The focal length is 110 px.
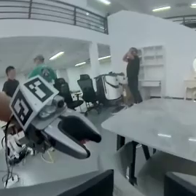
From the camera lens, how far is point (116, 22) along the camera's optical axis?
4.116 meters

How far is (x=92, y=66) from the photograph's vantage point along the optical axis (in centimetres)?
427.1

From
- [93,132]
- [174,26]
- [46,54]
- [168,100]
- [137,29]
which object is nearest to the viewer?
[93,132]

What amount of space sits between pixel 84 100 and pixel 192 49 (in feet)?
12.238

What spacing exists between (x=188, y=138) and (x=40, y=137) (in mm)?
432

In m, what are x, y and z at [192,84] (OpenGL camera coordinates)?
(2.682, 0.529, -2.404)

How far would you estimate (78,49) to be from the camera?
5.393m

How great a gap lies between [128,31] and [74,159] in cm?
437.2

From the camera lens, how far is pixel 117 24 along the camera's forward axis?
4.094 metres

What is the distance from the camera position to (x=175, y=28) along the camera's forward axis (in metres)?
2.717

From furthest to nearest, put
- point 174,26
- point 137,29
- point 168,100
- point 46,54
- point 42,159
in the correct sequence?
1. point 46,54
2. point 137,29
3. point 174,26
4. point 42,159
5. point 168,100

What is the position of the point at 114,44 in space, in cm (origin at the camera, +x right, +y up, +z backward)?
(57.0, 217.5, -435.8)

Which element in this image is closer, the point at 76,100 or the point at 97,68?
the point at 76,100

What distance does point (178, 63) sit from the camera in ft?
9.331

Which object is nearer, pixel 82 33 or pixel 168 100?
pixel 168 100

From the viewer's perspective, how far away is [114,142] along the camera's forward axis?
5.388 feet

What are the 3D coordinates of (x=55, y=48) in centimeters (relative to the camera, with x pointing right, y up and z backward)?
(-188.3, 210.4, -482.0)

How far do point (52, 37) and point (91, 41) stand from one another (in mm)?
1438

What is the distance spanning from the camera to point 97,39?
13.577 feet

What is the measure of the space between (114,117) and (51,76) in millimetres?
2435

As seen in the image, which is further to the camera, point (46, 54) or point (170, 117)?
point (46, 54)

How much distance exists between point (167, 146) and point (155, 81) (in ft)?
11.319

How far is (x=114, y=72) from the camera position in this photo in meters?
4.643
